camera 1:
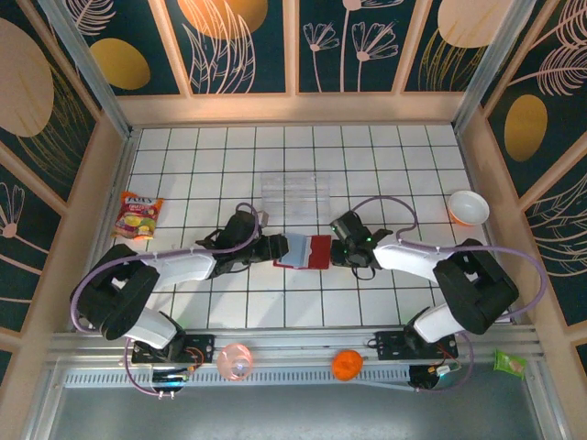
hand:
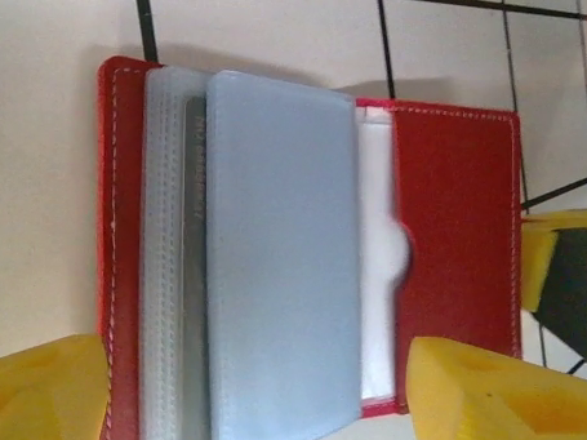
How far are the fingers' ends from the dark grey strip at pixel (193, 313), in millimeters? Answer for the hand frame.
31 millimeters.

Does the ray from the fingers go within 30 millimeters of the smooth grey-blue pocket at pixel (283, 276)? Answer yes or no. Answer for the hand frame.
Yes.

